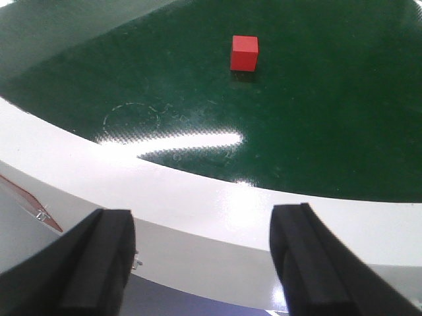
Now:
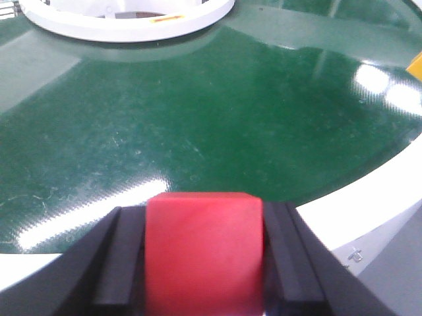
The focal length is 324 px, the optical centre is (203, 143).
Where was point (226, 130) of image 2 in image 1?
[363, 92]
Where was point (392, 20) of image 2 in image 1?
out of view
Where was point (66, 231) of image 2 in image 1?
[174, 149]
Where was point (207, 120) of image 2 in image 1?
[341, 75]
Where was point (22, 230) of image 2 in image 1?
[134, 136]
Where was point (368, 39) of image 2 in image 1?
out of view
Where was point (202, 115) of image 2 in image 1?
[336, 69]
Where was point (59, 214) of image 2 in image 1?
[170, 132]
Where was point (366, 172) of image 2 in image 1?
out of view
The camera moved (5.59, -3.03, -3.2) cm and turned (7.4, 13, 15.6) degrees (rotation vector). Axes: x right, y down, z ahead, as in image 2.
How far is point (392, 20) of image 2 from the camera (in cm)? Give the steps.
In image 1: out of view, so can't triangulate
Depth ≈ 81.9 cm
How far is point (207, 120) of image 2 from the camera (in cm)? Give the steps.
In image 1: (341, 75)
Lens distortion: small
Without the rotation = (341, 75) rotated by (-7.4, -13, -15.6) degrees = (244, 98)
Parallax in x = 244 - 207 = 37 px
Pixels from centre = 244 - 203 = 41 px
Depth = (focal length · move right - pixels from centre · move ahead) / parallax = (324 · 5.59 - 41 · (-3.2)) / 37 = (1811.16 - (-131.2)) / 37 = 1942.36 / 37 = 52.5 cm
